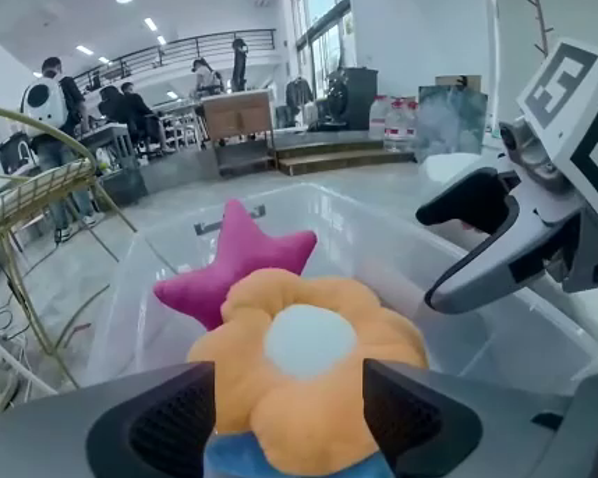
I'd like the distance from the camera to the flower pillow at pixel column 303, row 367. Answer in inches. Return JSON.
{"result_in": 8.7}
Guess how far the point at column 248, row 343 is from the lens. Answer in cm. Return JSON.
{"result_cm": 23.7}
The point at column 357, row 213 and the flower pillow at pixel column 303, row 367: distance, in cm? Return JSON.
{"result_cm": 28.9}
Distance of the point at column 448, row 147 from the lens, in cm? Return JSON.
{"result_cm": 174.0}
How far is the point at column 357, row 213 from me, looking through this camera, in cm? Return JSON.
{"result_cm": 40.0}
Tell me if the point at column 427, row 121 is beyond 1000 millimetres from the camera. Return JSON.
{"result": true}
